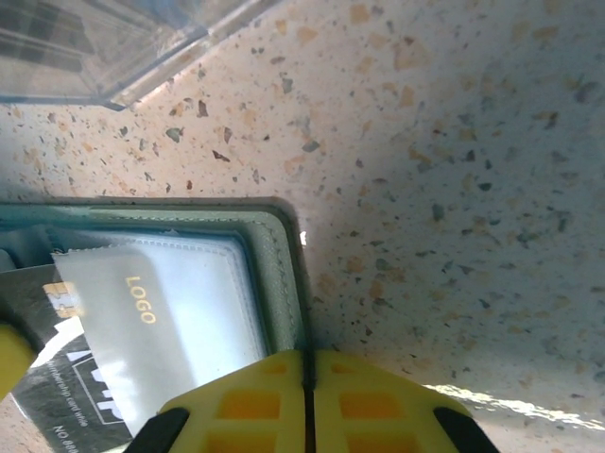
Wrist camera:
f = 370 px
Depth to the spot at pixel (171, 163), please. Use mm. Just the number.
85
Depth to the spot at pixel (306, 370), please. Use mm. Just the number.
76
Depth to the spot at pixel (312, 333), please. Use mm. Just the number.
92
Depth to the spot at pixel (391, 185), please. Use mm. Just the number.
68
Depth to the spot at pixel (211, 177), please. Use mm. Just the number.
82
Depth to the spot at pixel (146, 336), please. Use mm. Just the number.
103
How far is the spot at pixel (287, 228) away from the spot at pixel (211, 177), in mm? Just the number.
21
